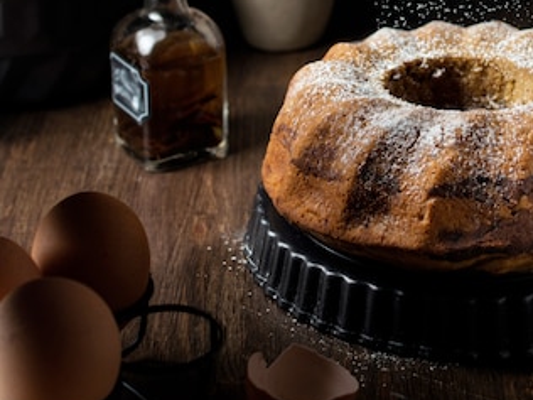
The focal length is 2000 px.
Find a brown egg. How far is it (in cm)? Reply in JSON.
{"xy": [95, 247], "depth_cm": 93.7}
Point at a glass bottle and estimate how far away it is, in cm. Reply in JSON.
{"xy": [169, 71], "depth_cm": 117.0}
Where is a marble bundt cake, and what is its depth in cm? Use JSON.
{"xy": [468, 147], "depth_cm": 99.4}
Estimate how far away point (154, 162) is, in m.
1.180
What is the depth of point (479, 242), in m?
0.981
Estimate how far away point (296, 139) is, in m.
1.037
